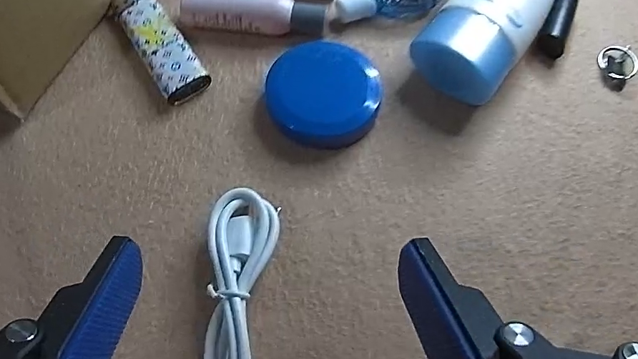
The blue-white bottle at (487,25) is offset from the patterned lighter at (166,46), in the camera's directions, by 146 millimetres right, 7 millimetres up and 28 millimetres back.
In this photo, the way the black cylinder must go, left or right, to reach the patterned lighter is left.
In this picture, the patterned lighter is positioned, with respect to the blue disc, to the left.
